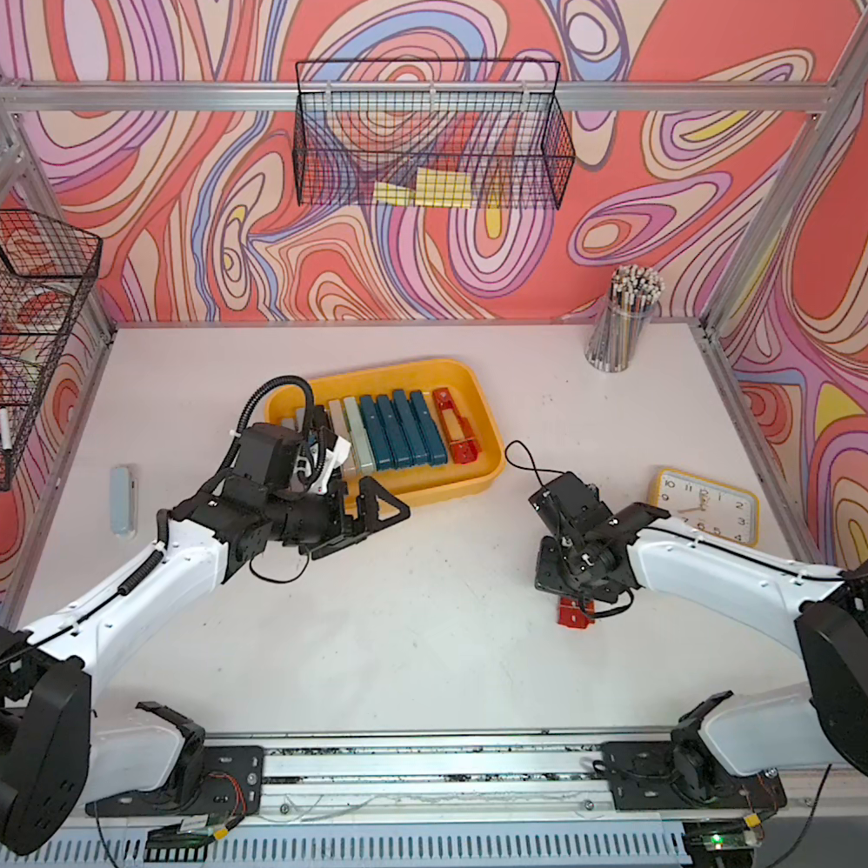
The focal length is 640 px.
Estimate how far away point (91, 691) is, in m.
0.425
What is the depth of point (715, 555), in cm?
55.9
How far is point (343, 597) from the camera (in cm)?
89.7
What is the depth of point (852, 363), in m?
0.905
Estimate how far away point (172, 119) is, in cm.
96.2
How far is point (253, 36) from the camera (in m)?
0.878
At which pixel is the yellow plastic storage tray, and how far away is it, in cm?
(475, 385), 105.7 cm
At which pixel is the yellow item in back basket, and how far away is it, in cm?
(429, 182), 92.5 cm
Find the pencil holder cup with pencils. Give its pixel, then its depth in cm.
(635, 290), 102.6 cm
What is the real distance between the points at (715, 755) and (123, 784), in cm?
56.6
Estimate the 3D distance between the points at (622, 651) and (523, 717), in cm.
16.3
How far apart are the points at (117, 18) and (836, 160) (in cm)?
104.4
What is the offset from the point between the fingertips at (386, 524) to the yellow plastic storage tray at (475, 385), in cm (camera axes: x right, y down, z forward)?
14.9, -17.5, 25.2
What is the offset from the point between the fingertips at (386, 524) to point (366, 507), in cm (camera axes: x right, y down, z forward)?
-2.3, -3.8, -9.2
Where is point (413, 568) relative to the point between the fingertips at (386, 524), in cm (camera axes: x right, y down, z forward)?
4.0, 9.0, 11.7
